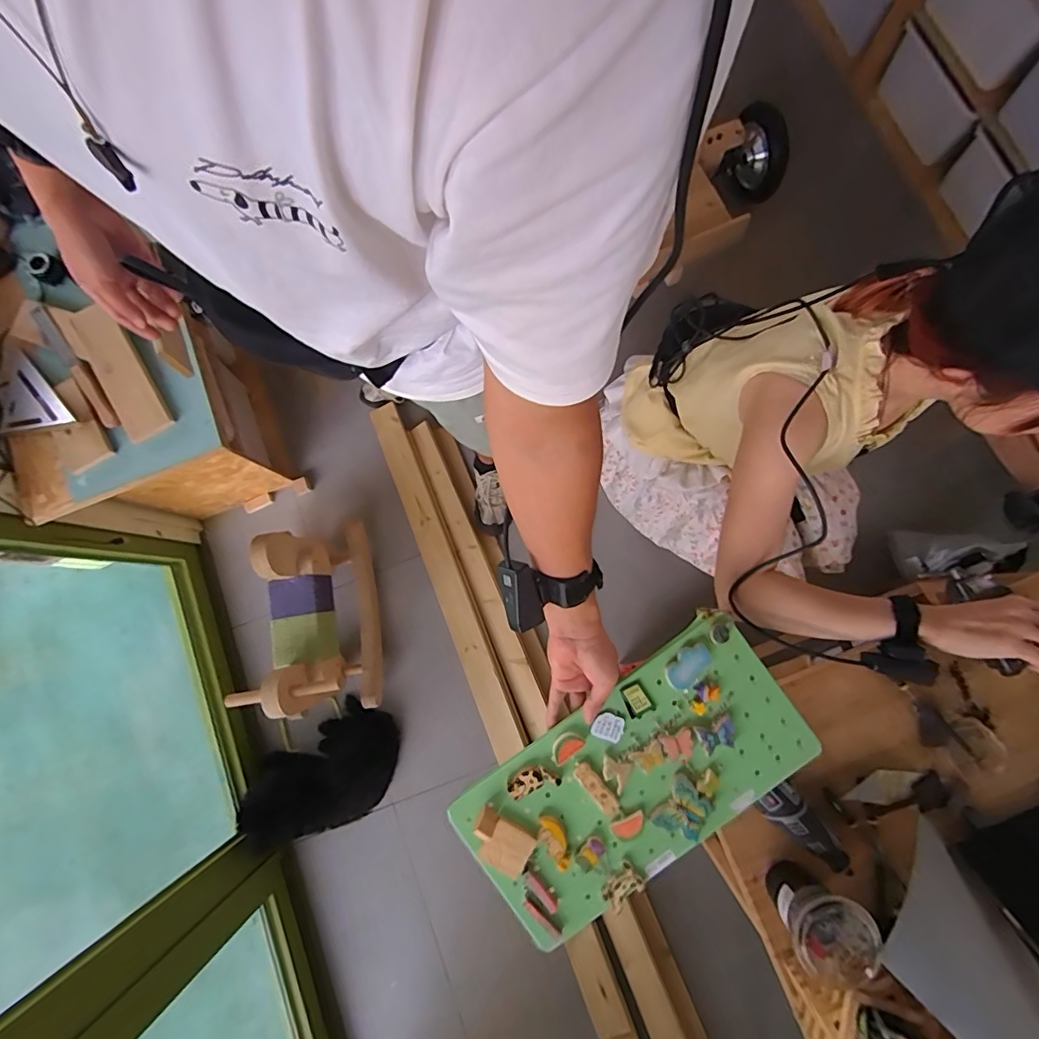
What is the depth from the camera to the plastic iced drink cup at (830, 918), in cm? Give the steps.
Edge pixels: (793, 862), (852, 989)
Actual size across the view ≈ 17.8 cm
Apparent size = sqrt((852 - 793)^2 + (989 - 862)^2) = 140 px
Focal length ≈ 490 px
Distance = focal length * actual size / apparent size = 490 * 17.8 / 140 = 62.3 cm
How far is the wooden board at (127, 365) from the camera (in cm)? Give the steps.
Edge pixels: (86, 307), (153, 435)
Actual size across the view ≈ 28.1 cm
Apparent size = sqrt((153 - 86)^2 + (435 - 307)^2) = 144 px
Distance = focal length * actual size / apparent size = 490 * 28.1 / 144 = 95.6 cm
